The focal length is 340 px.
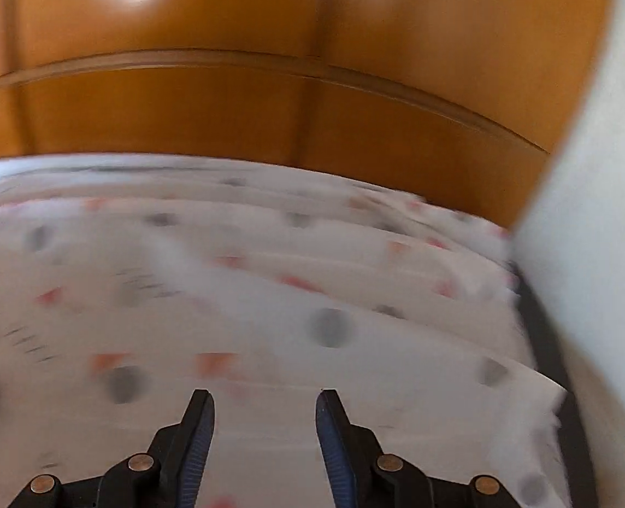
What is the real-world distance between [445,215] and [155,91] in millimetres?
360

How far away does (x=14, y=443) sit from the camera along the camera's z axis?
0.131 m

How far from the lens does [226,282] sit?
0.260 m

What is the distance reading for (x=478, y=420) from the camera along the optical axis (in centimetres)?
22.1

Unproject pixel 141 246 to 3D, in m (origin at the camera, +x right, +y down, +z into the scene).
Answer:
(-0.157, -0.011, 0.283)

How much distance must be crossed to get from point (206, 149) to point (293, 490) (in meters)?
0.371

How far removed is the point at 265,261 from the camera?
0.995 ft

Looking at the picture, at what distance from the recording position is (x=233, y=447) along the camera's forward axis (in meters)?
0.184

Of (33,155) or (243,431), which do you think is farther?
(33,155)

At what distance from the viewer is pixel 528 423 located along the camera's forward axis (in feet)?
0.666

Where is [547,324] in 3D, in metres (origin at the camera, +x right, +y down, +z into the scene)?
(0.333, 0.079, 0.378)

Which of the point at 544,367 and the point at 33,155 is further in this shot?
the point at 33,155

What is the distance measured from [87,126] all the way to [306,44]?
28.0 cm

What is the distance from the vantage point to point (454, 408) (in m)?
0.225

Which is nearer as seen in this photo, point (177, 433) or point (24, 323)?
point (177, 433)

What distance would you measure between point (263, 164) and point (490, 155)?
312 mm

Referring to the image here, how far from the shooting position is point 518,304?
378 millimetres
